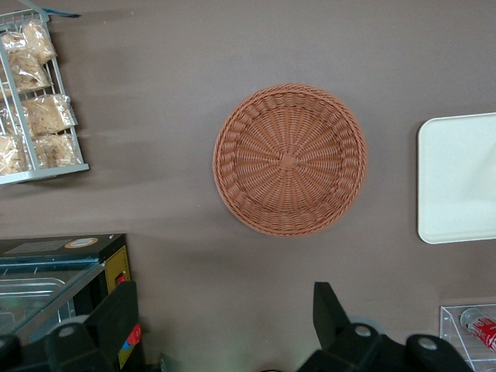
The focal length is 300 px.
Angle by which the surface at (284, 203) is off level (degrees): 1°
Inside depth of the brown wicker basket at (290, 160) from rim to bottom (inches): 2 inches
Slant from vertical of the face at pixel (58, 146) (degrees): 82°
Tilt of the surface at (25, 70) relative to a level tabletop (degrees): 26°
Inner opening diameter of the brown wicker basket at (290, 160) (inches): 11 inches
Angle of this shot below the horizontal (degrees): 81°
